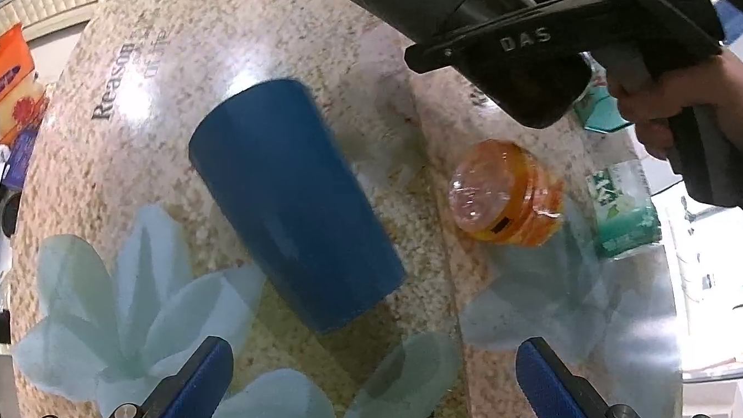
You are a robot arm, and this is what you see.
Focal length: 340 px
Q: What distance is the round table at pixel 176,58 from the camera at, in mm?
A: About 203 mm
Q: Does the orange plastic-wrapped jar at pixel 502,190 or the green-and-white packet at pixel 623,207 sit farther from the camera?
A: The green-and-white packet
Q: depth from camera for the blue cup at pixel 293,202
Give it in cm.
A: About 13.5 cm
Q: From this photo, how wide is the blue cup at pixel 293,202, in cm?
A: About 6.0 cm
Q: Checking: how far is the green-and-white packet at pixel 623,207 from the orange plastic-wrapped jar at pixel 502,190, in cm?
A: About 14.1 cm
